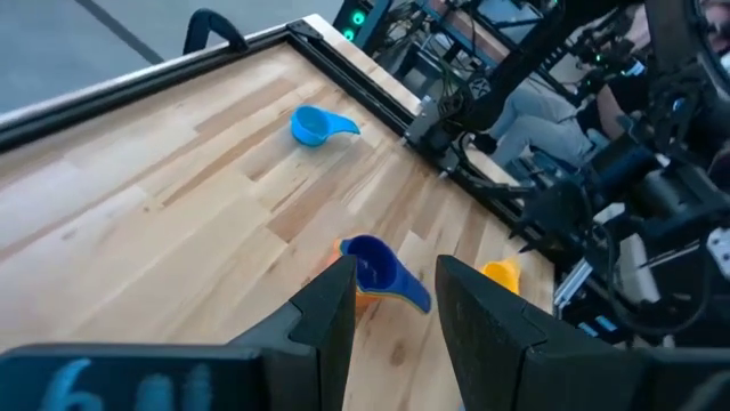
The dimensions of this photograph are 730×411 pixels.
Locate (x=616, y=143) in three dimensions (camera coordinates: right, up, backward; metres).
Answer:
(0.286, 0.075, -0.420)

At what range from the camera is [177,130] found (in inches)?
19.29

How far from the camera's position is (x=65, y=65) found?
1419 millimetres

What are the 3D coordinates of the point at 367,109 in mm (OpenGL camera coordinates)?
(1, 204, -758)

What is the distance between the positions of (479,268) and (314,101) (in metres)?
0.427

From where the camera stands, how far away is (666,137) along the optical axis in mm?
372

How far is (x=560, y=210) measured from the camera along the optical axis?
17.26 inches

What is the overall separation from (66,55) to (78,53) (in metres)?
0.045

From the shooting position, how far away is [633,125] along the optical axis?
0.408m

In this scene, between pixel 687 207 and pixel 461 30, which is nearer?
pixel 687 207

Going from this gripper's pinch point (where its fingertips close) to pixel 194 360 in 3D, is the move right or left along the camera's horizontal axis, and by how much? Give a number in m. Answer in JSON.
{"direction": "left", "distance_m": 0.027}

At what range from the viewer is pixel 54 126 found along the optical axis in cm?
40.3

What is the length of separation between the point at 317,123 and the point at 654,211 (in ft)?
1.527

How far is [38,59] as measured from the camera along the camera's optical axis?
1379 millimetres

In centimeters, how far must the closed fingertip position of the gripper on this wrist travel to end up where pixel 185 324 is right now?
33.6

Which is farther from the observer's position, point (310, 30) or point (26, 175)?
point (310, 30)

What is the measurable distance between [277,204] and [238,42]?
0.306 meters

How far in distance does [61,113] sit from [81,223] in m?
0.141

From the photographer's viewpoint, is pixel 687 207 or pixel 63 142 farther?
pixel 63 142

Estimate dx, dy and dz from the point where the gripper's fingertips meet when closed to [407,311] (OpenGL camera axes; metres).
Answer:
(0.047, -0.125, -0.410)

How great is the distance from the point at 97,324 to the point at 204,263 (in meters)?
0.112

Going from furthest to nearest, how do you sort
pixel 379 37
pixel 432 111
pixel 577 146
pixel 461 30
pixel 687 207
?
pixel 577 146 → pixel 379 37 → pixel 461 30 → pixel 432 111 → pixel 687 207

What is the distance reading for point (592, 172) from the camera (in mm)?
433

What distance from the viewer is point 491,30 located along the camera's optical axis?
5.382 ft

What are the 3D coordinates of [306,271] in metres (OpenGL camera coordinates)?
(-0.078, -0.080, -0.474)

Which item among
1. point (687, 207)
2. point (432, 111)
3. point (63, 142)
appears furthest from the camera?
point (432, 111)

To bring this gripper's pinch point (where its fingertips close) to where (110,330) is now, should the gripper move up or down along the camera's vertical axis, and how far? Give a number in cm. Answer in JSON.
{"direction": "down", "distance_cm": 9.2}
